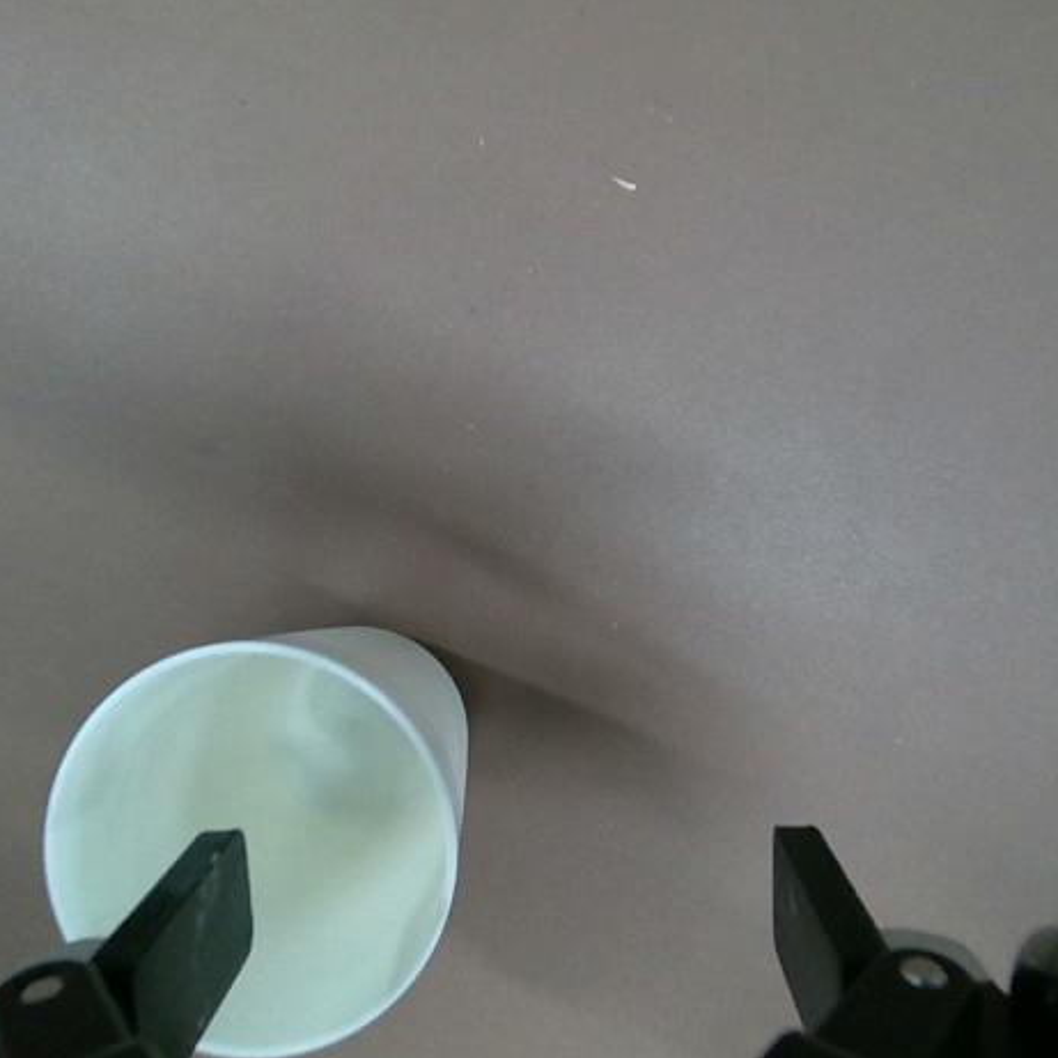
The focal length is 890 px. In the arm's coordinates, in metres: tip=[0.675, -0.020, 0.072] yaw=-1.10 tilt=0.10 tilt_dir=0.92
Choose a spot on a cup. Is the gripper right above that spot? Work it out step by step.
Cup: at (315, 742)
Where the gripper would land: (535, 738)
Offset right in the picture ~ -0.058 m
Offset up in the picture ~ -0.001 m
Picture right, in the arm's axes = (cos(yaw), sin(yaw)) = (cos(-1.10), sin(-1.10)) = (0.454, -0.891)
Picture up, in the arm's axes = (-sin(yaw), cos(yaw)) = (0.891, 0.454)
Move = offset right * picture right + offset up * picture up = -0.058 * (0.454, -0.891) + (-0.001) * (0.891, 0.454) = (-0.027, 0.051) m
New position = tip + move = (0.675, -0.020) + (-0.027, 0.051) = (0.648, 0.031) m
Length of the move = sqrt((-0.027)**2 + 0.051**2) = 0.058 m
Lined up (within 0.02 m)? 0.058 >= 0.02, so no
